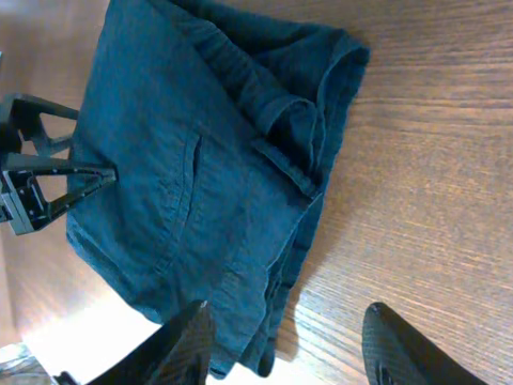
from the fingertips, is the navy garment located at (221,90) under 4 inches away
no
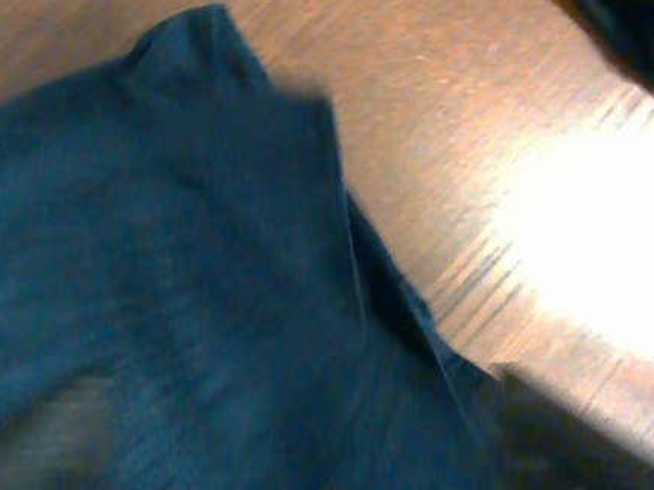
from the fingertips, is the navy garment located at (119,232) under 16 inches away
yes
